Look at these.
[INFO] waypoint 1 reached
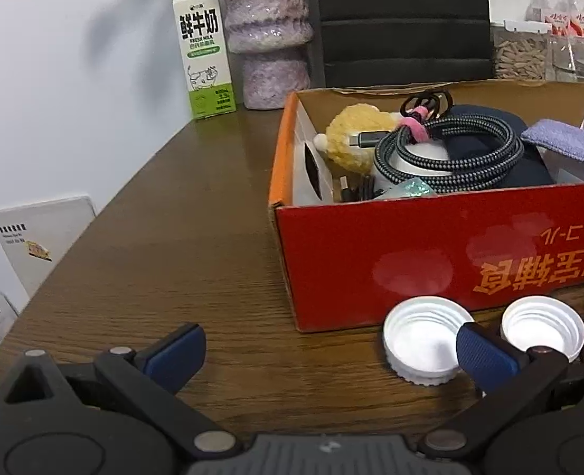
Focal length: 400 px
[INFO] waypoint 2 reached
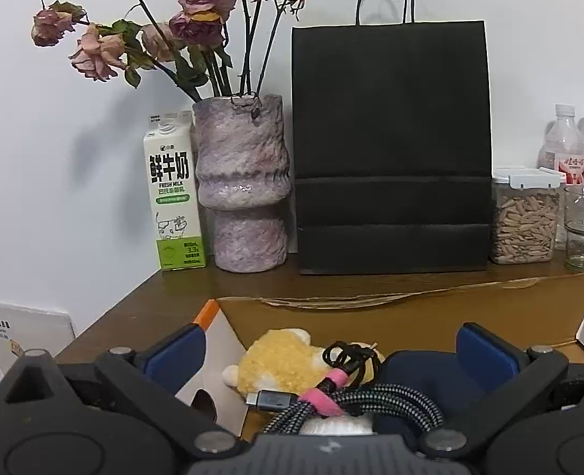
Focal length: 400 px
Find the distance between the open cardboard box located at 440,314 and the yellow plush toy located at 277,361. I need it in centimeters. Just about 13.0 centimeters.
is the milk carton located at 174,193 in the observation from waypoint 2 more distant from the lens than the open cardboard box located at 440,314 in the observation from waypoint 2 Yep.
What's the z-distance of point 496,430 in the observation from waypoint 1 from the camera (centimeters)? Close to 5.9 centimeters.
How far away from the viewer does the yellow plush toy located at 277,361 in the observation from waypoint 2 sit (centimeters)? I'd say 24.1 centimeters.
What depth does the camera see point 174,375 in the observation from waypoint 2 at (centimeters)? Point 174,375 in the observation from waypoint 2 sits about 12.2 centimeters away.
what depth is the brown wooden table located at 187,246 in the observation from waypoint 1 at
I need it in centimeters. Approximately 28.8 centimeters.
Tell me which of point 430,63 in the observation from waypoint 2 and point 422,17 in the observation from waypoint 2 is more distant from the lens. Farther: point 422,17 in the observation from waypoint 2
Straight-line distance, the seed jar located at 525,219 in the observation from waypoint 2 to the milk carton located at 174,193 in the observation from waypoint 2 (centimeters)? I get 49.7 centimeters.
